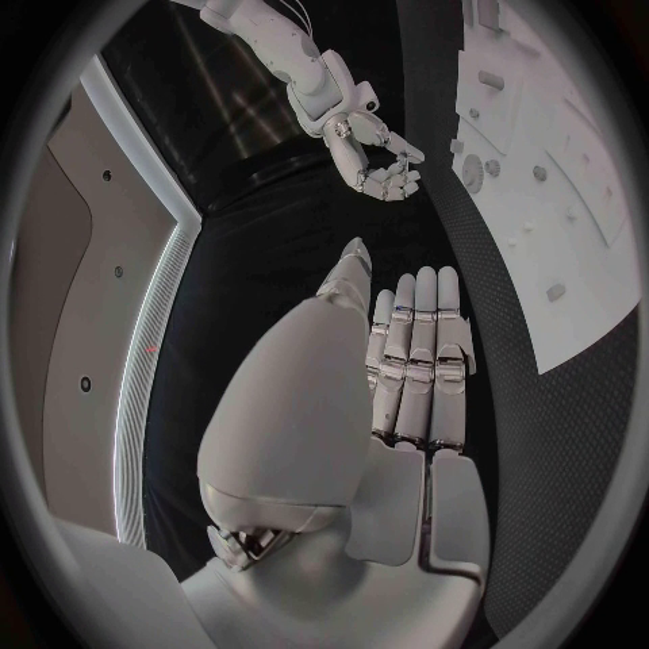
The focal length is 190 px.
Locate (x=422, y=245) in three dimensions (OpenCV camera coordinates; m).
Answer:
(0.486, -0.327, 0.828)

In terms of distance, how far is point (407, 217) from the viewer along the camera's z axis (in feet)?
2.964

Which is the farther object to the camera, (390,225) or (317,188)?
(317,188)

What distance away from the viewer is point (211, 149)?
96.9 cm

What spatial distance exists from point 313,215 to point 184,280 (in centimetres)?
109.4

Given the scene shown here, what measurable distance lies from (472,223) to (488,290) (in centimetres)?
10.5

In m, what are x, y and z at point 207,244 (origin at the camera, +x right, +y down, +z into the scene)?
(-0.988, -0.545, 1.286)

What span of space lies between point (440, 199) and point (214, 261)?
1.391 m

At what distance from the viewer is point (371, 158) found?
1110 mm

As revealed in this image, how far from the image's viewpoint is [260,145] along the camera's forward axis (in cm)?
105.2

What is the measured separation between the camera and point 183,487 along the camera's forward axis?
0.613m

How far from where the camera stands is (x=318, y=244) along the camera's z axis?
1006 mm

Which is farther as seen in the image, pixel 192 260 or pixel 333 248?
pixel 192 260

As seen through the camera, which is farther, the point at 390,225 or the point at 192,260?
the point at 192,260

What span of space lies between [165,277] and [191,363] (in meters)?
0.601

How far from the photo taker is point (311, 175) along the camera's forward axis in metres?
1.242

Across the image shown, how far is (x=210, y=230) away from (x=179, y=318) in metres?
0.682

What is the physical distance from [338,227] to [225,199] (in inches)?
43.65

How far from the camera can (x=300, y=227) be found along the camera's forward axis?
1088 mm

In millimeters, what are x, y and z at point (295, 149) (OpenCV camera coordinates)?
(-232, -1052, 1123)

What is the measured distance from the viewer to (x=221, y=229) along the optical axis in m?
1.304
